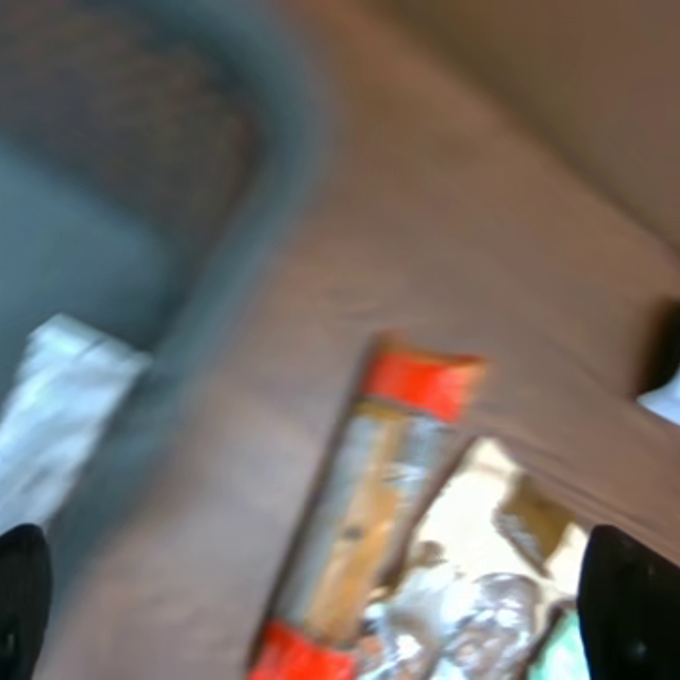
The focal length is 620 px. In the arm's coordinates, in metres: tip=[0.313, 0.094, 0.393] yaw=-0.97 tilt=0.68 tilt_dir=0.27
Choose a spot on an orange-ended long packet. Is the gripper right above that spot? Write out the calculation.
Orange-ended long packet: pixel (420, 384)
Spot straight below the gripper: (172, 475)
Offset right in the image ≈ 0.184 m
Offset up in the image ≈ 0.073 m
Image right, in the arm's axes = (cos(yaw), sin(yaw)) = (cos(-0.97), sin(-0.97)) = (0.565, -0.825)
Image up, in the arm's axes = (-sin(yaw), cos(yaw)) = (0.825, 0.565)
Move = offset right · image right + offset up · image up = 0.184 · (0.565, -0.825) + 0.073 · (0.825, 0.565) = (0.164, -0.111) m
Target = tip + move = (0.313, 0.094) + (0.164, -0.111) = (0.477, -0.017) m
Distance to move = √(0.164² + (-0.111)²) = 0.198 m
Lined up (within 0.02 m)? 0.198 ≥ 0.02, so no
